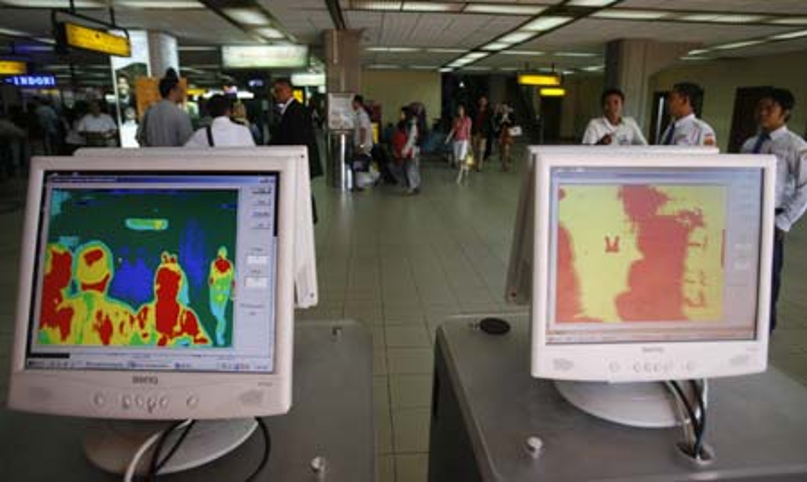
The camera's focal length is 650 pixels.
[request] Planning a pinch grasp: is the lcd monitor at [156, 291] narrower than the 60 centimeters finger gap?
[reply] Yes.
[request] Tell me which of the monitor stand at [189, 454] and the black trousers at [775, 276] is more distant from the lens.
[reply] black trousers
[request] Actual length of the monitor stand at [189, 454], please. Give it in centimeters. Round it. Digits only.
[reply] 25
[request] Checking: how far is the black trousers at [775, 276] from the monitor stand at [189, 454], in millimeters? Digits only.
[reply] 2523
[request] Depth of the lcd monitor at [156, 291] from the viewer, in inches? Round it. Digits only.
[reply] 37
